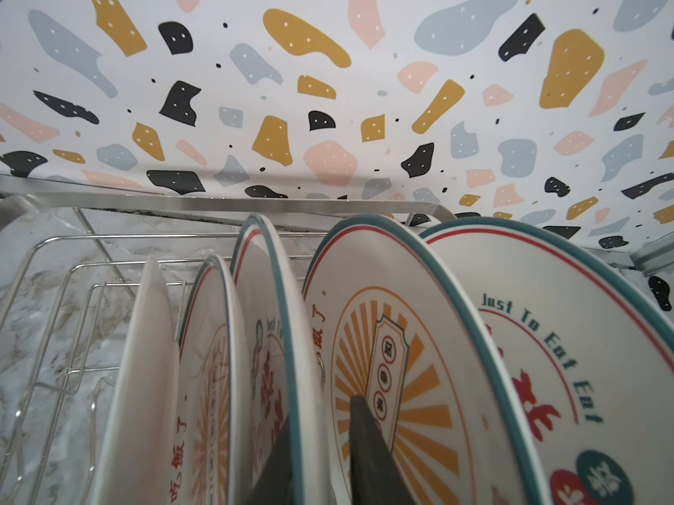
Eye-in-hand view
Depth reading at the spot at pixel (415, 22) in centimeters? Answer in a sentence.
The camera depth at the spot at pixel (415, 22) is 19.9 centimetres.

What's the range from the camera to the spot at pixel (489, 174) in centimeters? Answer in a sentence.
From the lens, the spot at pixel (489, 174) is about 31.9 centimetres away.

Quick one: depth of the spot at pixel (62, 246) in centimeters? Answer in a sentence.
In camera coordinates, the spot at pixel (62, 246) has a depth of 26.0 centimetres.

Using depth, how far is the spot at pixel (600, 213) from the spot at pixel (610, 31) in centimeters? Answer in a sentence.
The 3D distance between the spot at pixel (600, 213) and the spot at pixel (610, 31) comes to 24.6 centimetres.

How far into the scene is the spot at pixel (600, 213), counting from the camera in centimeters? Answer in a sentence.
The image puts the spot at pixel (600, 213) at a depth of 37.7 centimetres.

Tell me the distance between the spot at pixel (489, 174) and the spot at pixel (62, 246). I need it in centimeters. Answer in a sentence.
The distance separating the spot at pixel (489, 174) and the spot at pixel (62, 246) is roughly 44.0 centimetres.

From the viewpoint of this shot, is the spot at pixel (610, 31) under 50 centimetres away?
yes

